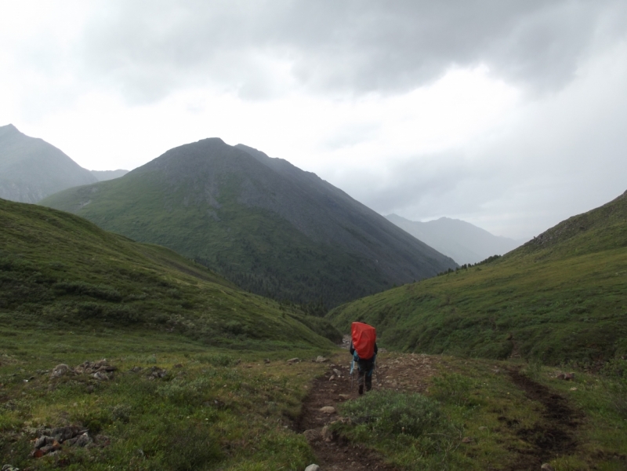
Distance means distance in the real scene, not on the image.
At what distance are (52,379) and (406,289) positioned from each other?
70807 millimetres

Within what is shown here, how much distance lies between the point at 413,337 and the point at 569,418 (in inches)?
1287

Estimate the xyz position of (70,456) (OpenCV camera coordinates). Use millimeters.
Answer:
(-5015, 4547, 6887)

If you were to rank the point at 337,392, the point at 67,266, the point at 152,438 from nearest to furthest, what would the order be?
the point at 152,438, the point at 337,392, the point at 67,266

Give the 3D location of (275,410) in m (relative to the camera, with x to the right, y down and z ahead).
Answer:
(-1.31, 6.02, 11.48)

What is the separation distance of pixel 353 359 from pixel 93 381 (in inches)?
386

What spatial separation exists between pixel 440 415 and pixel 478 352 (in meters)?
23.9

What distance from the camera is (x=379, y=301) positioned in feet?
240

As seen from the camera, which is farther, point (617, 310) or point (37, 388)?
point (617, 310)

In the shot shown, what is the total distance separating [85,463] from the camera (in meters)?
6.76

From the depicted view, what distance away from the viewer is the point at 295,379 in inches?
660

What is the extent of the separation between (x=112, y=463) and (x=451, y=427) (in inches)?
357

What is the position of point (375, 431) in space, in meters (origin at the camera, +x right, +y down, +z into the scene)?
(1.83, 5.73, 9.80)

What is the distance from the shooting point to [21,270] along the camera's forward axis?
2878cm

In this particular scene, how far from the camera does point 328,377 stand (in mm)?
17891

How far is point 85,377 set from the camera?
11156mm

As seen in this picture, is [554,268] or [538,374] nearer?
[538,374]

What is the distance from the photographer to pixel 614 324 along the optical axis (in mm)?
25625

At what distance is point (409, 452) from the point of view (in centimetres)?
863

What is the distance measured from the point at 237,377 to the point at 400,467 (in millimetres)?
7754

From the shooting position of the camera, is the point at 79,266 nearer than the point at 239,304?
Yes

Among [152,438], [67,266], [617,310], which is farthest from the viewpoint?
[67,266]

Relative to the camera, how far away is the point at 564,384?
49.4 feet
